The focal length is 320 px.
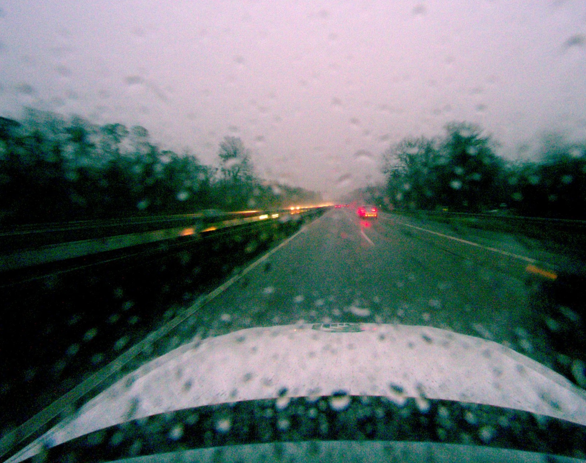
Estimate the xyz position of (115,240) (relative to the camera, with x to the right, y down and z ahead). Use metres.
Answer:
(-3.04, 0.12, 6.05)

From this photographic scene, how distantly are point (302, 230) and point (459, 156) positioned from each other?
46.4 m

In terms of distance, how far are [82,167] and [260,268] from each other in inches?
2672

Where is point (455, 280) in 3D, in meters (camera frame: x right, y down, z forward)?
(3.21, 0.96, 6.00)

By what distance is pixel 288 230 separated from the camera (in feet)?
63.2

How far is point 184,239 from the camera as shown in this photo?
8.46 meters

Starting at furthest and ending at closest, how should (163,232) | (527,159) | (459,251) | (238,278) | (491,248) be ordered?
1. (527,159)
2. (491,248)
3. (459,251)
4. (163,232)
5. (238,278)

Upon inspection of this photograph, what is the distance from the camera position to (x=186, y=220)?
803cm

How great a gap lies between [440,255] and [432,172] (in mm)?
53336

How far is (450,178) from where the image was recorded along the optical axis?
185 ft

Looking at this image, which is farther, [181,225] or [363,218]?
[363,218]

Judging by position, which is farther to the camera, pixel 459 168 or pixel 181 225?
pixel 459 168

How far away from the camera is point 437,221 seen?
2909 centimetres

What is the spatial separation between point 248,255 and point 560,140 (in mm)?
26271

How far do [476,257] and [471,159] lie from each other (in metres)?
54.5

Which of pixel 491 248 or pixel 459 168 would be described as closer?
pixel 491 248

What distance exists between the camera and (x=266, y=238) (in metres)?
13.9

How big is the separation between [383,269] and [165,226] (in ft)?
16.0

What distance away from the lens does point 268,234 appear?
576 inches

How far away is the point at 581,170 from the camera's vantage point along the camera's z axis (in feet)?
66.7

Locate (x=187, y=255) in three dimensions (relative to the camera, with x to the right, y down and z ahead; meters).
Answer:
(-2.58, 0.56, 8.50)

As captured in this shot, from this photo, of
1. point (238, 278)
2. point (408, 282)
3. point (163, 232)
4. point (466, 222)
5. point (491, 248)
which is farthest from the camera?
point (466, 222)

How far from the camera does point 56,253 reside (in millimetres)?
4797
